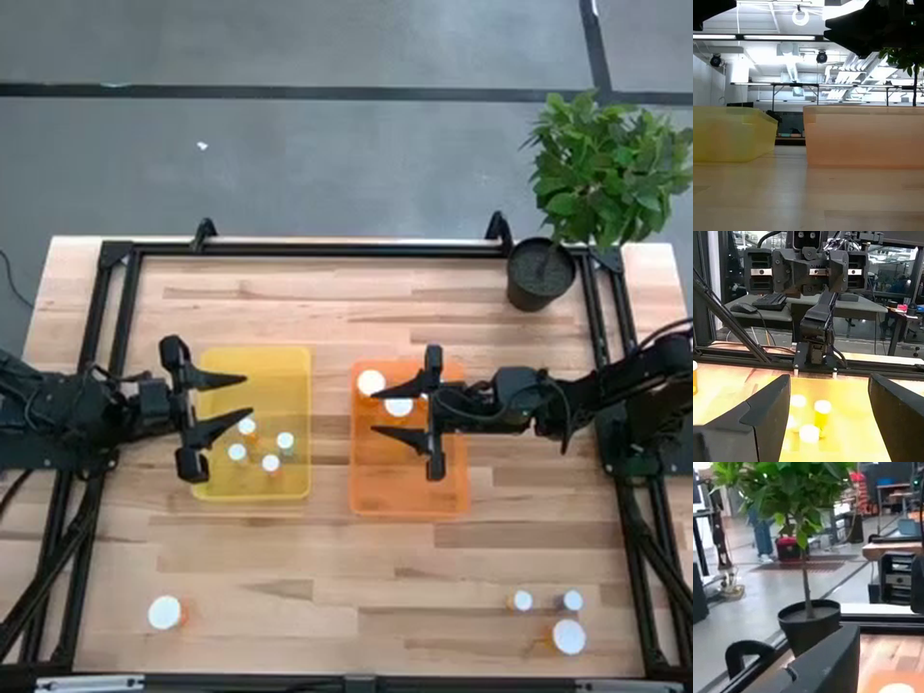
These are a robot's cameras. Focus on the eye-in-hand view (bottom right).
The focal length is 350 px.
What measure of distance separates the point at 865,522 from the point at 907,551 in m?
3.73

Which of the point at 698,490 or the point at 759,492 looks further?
the point at 698,490

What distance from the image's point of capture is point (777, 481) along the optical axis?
1.932 feet

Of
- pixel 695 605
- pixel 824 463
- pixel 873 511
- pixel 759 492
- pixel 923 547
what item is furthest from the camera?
pixel 873 511

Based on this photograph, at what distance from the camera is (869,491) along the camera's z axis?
521.9 centimetres

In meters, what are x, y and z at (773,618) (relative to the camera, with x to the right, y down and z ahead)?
(-0.327, 0.415, 3.635)

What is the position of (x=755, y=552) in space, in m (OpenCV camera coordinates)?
(-0.883, -0.449, 6.488)

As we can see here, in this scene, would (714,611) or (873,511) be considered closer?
(714,611)

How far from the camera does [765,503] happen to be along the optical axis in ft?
2.07

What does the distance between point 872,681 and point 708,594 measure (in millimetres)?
4174

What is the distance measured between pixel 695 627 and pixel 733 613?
40.8cm

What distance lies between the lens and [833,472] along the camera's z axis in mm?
567

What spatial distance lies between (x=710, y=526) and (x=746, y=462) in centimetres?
441.3

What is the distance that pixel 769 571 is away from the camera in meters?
5.61

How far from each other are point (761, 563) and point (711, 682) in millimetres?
3675

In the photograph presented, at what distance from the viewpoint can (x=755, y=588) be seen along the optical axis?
4.92 m

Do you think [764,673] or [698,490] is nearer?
[764,673]

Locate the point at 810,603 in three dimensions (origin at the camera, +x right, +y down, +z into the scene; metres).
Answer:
(0.007, 0.052, 0.694)

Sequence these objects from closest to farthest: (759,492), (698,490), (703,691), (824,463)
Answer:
(824,463), (759,492), (703,691), (698,490)

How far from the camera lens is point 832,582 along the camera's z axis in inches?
163.04

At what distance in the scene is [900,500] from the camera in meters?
5.01

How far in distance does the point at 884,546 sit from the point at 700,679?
1661mm

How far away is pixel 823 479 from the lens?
57.4cm
